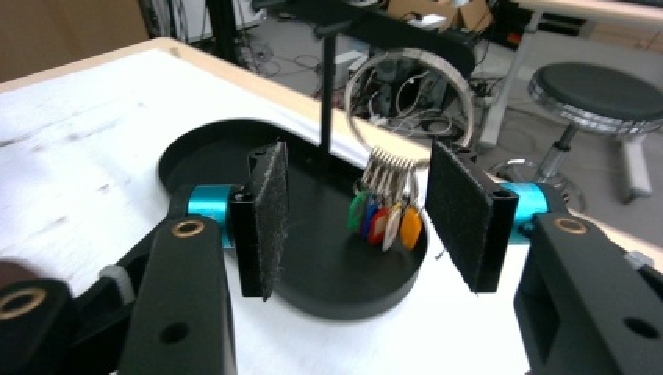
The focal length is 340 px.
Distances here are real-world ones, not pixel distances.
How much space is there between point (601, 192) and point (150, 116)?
1.65 meters

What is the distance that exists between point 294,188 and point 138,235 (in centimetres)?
15.8

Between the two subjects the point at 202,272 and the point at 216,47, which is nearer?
the point at 202,272

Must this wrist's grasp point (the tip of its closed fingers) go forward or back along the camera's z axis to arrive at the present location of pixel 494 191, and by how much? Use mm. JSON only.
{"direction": "back", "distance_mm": 32}

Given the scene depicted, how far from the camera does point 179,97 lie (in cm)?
50.8

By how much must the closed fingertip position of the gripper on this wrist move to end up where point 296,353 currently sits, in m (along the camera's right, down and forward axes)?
(-0.034, 0.116, 0.136)

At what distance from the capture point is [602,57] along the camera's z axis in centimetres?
135.5

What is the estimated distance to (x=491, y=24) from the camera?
2347 millimetres

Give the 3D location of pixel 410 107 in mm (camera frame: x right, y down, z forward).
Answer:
(410, -414, 1757)

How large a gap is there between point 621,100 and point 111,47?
2059mm

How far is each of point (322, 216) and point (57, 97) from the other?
44.8 centimetres

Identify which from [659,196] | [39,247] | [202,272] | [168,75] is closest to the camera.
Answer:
[202,272]

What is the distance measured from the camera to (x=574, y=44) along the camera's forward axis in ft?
4.58

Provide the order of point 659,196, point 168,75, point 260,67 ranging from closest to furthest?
point 168,75 < point 659,196 < point 260,67

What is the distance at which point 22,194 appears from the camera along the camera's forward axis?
13.85 inches

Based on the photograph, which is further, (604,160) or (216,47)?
(604,160)

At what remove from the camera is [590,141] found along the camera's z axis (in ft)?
5.46

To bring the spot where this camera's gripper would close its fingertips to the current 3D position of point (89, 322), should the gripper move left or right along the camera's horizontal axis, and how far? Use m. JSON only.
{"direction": "left", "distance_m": 0.053}

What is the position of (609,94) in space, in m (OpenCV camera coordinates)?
(0.684, -0.228, 0.830)

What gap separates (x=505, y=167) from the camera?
1323mm

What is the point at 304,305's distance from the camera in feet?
0.85

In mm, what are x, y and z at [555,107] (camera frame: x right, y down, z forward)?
(563, -201, 845)

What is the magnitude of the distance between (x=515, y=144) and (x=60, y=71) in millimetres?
1700

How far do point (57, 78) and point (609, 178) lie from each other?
1.89 meters

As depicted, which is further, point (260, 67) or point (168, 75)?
point (260, 67)

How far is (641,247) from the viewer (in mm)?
343

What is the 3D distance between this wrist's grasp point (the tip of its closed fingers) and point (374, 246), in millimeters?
215
